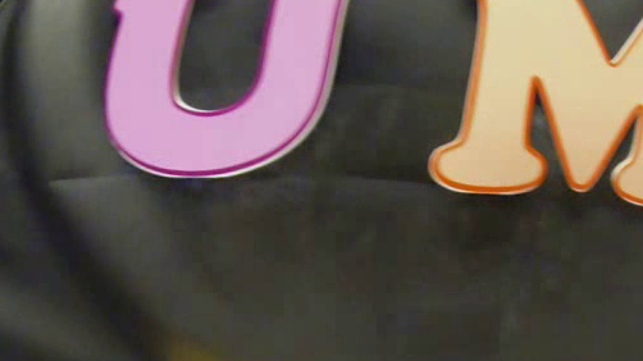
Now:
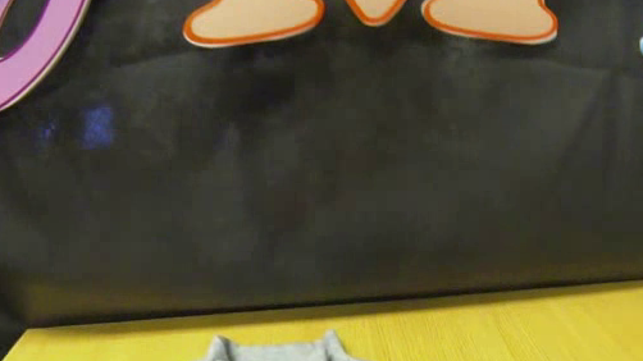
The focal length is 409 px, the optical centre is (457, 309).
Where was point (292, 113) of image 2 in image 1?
[496, 254]
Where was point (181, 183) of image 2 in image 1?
[382, 295]
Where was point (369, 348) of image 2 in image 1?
out of view
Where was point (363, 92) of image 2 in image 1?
[556, 246]
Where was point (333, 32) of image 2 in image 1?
[539, 188]
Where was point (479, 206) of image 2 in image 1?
[625, 343]
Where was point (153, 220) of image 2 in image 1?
[346, 321]
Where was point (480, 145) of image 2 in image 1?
[635, 296]
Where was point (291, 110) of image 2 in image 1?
[495, 252]
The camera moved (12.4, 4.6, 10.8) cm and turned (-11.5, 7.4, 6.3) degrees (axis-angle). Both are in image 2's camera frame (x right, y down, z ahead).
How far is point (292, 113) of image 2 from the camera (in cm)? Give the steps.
Match in image 1: (496, 254)
Lens distortion: too large to triangulate
Depth by eye ≈ 31.1 cm
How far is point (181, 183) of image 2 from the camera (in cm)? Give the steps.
Match in image 1: (382, 295)
Lens distortion: too large to triangulate
Depth by eye ≈ 31.9 cm
